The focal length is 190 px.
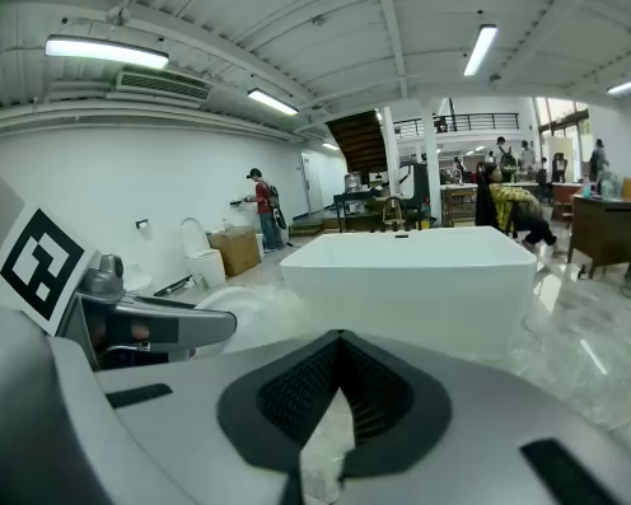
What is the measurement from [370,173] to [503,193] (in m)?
3.58

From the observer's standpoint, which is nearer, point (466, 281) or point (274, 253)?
point (466, 281)

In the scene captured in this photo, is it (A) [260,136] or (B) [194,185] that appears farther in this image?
(A) [260,136]

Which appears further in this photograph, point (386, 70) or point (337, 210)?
point (337, 210)

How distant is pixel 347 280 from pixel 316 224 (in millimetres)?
3562

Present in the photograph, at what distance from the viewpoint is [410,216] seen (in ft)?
10.89

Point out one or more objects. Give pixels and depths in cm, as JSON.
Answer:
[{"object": "tub", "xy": [414, 274], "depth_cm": 85.0}]

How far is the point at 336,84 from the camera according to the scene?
105.12 inches

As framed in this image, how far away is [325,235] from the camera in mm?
1731

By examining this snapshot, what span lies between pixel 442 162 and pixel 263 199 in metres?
6.90

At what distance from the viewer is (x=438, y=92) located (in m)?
2.52

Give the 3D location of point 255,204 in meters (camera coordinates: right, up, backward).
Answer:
(-1.317, 1.028, -4.035)

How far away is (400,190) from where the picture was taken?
3964 millimetres

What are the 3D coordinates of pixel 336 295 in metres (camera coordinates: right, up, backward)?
(0.119, -0.252, -1.102)

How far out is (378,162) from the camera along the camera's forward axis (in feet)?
15.75

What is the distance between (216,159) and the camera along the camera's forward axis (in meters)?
3.19

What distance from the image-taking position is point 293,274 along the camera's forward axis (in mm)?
1187

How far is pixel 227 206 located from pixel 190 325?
149.24 inches
